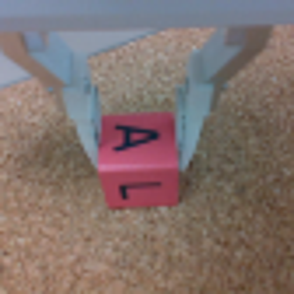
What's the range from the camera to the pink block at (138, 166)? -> Somewhere near 0.169 m.
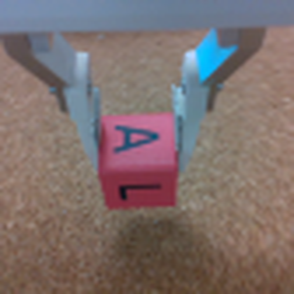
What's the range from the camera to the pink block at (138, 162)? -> Somewhere near 0.172 m.
